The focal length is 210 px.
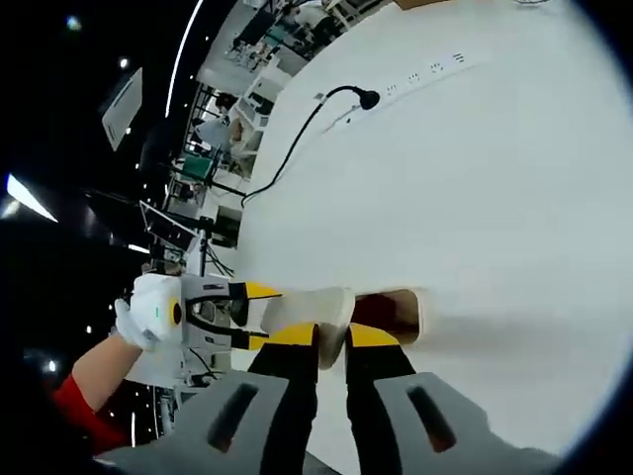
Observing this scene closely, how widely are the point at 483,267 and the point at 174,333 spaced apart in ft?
0.949

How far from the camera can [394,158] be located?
235 mm

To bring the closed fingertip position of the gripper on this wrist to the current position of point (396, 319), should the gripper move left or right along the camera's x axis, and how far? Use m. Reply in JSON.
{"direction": "right", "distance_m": 0.052}

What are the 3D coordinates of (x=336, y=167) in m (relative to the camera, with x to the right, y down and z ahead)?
(0.015, -0.099, 0.319)

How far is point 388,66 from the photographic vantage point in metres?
0.285

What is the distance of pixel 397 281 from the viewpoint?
19.5 cm

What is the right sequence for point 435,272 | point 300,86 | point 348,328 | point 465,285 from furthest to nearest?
point 300,86
point 435,272
point 465,285
point 348,328

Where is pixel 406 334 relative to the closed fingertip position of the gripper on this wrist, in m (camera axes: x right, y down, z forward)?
(0.059, 0.037, 0.033)

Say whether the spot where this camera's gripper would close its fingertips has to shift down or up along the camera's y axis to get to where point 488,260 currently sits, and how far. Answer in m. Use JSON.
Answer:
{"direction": "up", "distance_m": 0.031}

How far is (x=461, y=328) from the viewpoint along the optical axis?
13.3 cm

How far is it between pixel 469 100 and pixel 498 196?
0.125 metres

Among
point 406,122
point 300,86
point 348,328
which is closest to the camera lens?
point 348,328

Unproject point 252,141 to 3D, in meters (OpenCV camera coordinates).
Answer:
(-0.835, -1.007, 2.089)

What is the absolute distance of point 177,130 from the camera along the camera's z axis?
4001 millimetres

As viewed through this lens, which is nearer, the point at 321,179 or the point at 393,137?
the point at 393,137

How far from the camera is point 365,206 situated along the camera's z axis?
0.832 ft

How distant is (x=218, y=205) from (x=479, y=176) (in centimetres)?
209.6

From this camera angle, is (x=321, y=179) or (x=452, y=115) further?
(x=321, y=179)

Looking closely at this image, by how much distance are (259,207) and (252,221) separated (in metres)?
0.050

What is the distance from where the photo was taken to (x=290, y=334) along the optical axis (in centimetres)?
9.5

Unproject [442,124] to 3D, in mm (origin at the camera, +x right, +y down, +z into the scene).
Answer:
(131, -121, 190)

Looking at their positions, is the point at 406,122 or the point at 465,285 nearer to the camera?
the point at 465,285

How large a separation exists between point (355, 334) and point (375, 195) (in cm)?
18.3

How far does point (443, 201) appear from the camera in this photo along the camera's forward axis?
0.176m

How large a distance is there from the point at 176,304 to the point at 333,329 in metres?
0.164

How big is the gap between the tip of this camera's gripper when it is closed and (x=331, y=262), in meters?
0.147

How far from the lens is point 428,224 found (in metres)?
0.184
